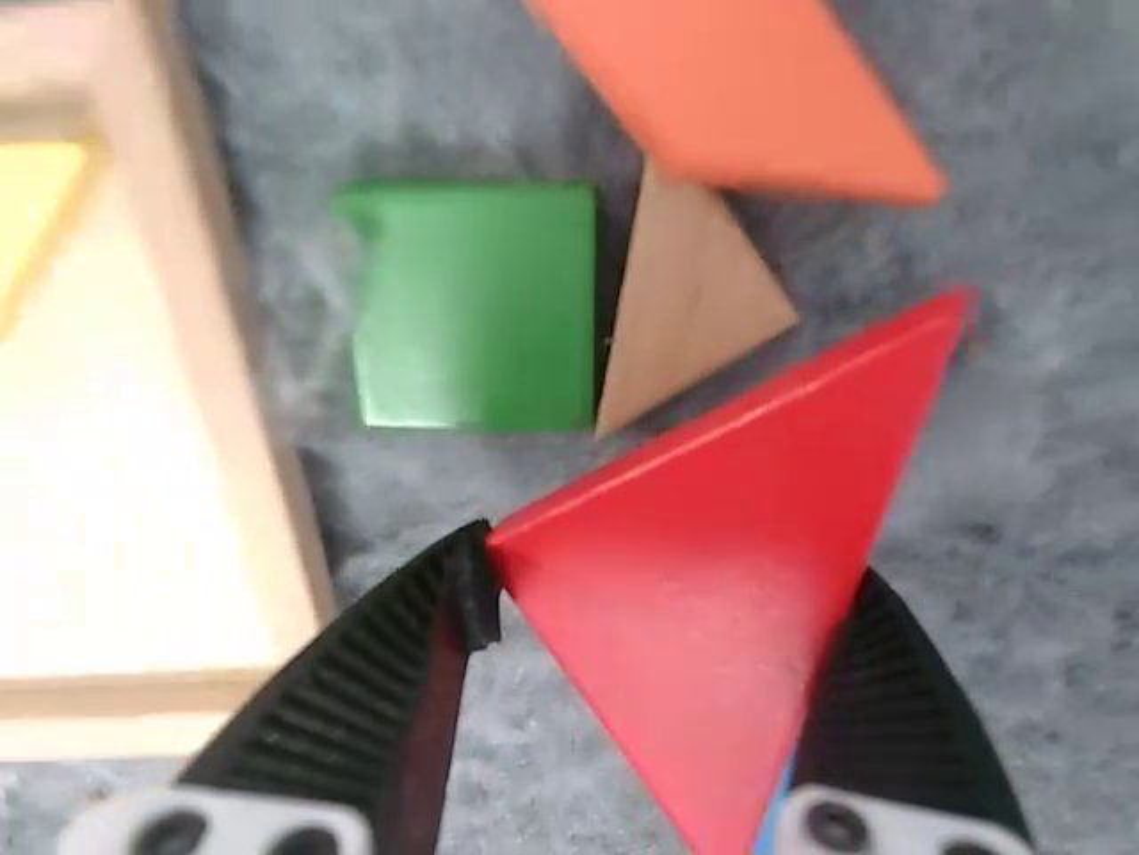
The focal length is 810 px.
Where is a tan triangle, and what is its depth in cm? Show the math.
Location: (693, 309)
Opposite edges: (619, 295), (791, 326)
Apparent size = √((791 - 619)² + (326 - 295)²) = 175 px
Real size ≈ 2.5 cm
Distance = focal length · real size / apparent size = 810 · 2.5 / 175 = 11.6 cm
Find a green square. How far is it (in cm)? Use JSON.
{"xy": [477, 303], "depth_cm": 11.2}
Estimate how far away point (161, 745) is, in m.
0.151
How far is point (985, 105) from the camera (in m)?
0.102
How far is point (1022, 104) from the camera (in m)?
0.102
